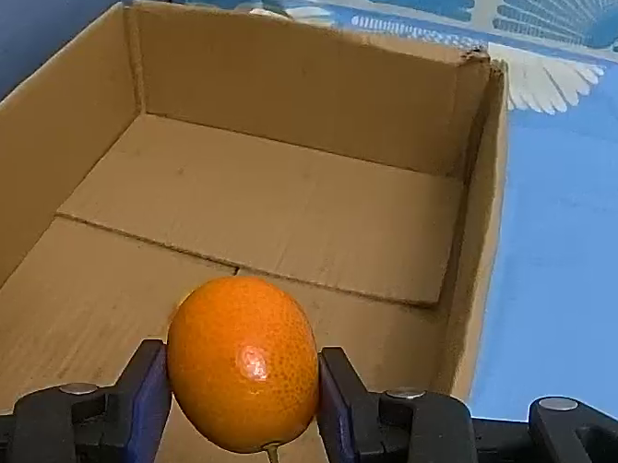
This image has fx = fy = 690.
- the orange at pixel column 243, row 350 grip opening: 3 cm
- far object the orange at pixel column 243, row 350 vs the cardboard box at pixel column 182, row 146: The cardboard box
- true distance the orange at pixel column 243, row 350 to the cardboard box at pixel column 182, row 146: 40 cm
